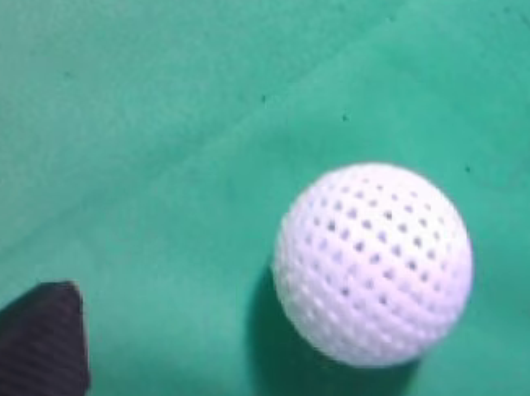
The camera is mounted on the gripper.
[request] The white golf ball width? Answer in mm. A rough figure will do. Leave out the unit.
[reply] 39
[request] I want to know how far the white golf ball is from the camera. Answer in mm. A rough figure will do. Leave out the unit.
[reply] 146
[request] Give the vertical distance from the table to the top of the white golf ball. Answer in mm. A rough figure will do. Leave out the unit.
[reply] 41
